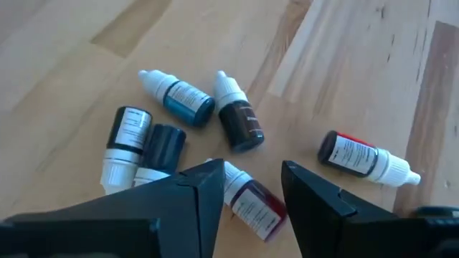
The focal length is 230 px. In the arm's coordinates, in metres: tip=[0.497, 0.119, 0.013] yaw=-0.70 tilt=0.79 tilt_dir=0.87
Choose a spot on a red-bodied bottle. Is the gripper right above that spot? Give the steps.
Red-bodied bottle: at (247, 201)
Spot straight below the gripper: (254, 174)
Error right in the picture ≈ -0.004 m
Error up in the picture ≈ -0.014 m
Picture right, in the arm's axes = (cos(yaw), sin(yaw)) = (cos(-0.70), sin(-0.70)) = (0.765, -0.644)
Picture up, in the arm's axes = (-sin(yaw), cos(yaw)) = (0.644, 0.765)
Move = error right × picture right + error up × picture up = -0.004 × (0.765, -0.644) + (-0.014) × (0.644, 0.765) = (-0.012, -0.008) m
Target = tip + move = (0.497, 0.119) + (-0.012, -0.008) = (0.485, 0.111) m
Distance to move = √((-0.012)² + (-0.008)²) = 0.014 m
Lined up (within 0.02 m)? 0.014 < 0.02, so yes
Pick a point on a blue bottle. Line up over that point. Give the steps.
Blue bottle: at (179, 97)
Spot straight below the gripper: (254, 174)
Error right in the picture ≈ -0.040 m
Error up in the picture ≈ 0.040 m
Picture right, in the arm's axes = (cos(yaw), sin(yaw)) = (cos(-0.70), sin(-0.70)) = (0.765, -0.644)
Picture up, in the arm's axes = (-sin(yaw), cos(yaw)) = (0.644, 0.765)
Move = error right × picture right + error up × picture up = -0.040 × (0.765, -0.644) + 0.040 × (0.644, 0.765) = (-0.005, 0.056) m
Target = tip + move = (0.497, 0.119) + (-0.005, 0.056) = (0.492, 0.175) m
Distance to move = √((-0.005)² + 0.056²) = 0.056 m
Already lined up (within 0.02 m)? 0.056 ≥ 0.02, so no
